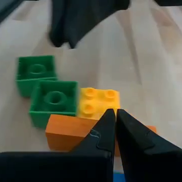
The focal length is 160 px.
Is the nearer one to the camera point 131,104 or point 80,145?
point 80,145

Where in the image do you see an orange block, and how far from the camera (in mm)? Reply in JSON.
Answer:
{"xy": [68, 132], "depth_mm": 99}

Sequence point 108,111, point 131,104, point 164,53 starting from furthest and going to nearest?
point 164,53 > point 131,104 > point 108,111

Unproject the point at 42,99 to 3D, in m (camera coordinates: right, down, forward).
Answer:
(-0.037, 0.007, 0.130)

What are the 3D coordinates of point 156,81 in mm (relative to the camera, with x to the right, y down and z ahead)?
(71, -10, 174)

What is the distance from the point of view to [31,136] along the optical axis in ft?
0.402

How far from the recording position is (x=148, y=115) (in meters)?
0.143

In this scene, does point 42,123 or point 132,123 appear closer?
point 132,123

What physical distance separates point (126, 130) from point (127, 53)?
145 millimetres

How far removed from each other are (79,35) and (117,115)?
0.060 m

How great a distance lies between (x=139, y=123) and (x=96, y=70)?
0.105 m

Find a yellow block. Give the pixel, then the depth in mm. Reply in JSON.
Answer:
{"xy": [99, 101], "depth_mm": 117}

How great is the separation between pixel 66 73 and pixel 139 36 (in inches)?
5.25

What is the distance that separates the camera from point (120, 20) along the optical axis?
0.882ft

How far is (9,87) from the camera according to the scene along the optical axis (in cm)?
15.3

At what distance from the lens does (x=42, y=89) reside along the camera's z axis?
0.132 meters

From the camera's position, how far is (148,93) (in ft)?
0.528

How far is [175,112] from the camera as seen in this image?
0.146 m

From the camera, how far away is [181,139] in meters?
0.128
